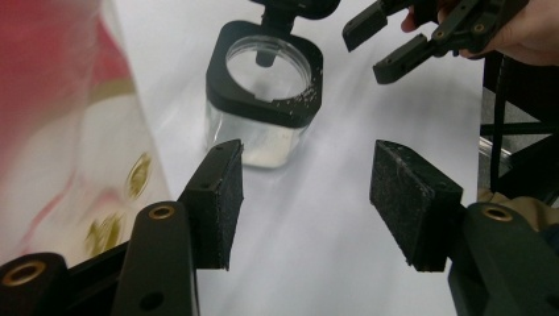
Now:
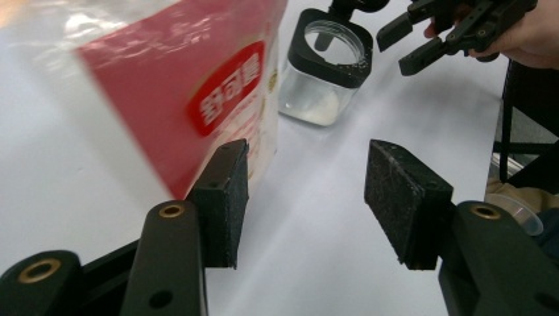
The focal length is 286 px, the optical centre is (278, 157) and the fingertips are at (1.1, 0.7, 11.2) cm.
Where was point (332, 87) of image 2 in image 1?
[272, 129]
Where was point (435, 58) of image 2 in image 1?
[419, 62]
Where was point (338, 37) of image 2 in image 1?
[279, 55]
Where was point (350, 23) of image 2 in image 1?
[291, 35]
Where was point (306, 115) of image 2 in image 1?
[249, 157]
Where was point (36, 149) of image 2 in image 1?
out of view
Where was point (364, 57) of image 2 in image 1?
[311, 83]
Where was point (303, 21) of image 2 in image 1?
[226, 40]
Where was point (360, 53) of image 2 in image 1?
[307, 76]
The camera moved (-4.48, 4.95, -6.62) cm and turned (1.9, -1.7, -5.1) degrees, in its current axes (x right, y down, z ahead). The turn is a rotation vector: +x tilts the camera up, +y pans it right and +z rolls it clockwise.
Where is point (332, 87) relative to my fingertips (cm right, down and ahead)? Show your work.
Same point in image 1: (272, 129)
Lens distortion: small
With the camera's turn undone = (272, 129) rotated by (-1.9, 1.7, 5.1) degrees = (283, 138)
Disparity in y = 138 - 87 = 51 px
Pixels from centre = 138 - 157 = -19 px
Depth = (focal length * move down - pixels from centre * move ahead) / disparity = (286 * 4.95 - (-19) * (-6.62)) / 51 = (1415.7 - 125.78) / 51 = 1289.92 / 51 = 25.3 cm
Right of the camera = (x - centre x) * depth / focal length = (332 - 278) * 25.3 / 286 = 4.8 cm
Down from the camera = (y - centre y) * depth / focal length = (87 - 157) * 25.3 / 286 = -6.2 cm
From the fingertips = (right, down, depth) - fingertips = (4.8, -6.2, 25.3) - (1.1, 0.7, 11.2) = (3.7, -6.9, 14.1) cm
Between the fingers? no
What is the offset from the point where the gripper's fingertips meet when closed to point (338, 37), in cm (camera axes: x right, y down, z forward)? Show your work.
Same point in image 1: (279, 55)
Lens distortion: small
With the camera's turn undone = (279, 55) rotated by (-1.9, 1.7, 5.1) degrees = (296, 66)
Disparity in x = 296 - 338 = -42 px
Pixels from centre = 296 - 278 = 18 px
Depth = (focal length * move right - pixels from centre * move ahead) / disparity = (286 * (-4.48) - 18 * (-6.62)) / (-42) = (-1281.28 - (-119.16)) / (-42) = -1162.12 / (-42) = 27.7 cm
Right of the camera = (x - centre x) * depth / focal length = (338 - 278) * 27.7 / 286 = 5.8 cm
Down from the camera = (y - centre y) * depth / focal length = (37 - 157) * 27.7 / 286 = -11.6 cm
From the fingertips = (right, down, depth) - fingertips = (5.8, -11.6, 27.7) - (1.1, 0.7, 11.2) = (4.7, -12.3, 16.5) cm
Between the fingers? no
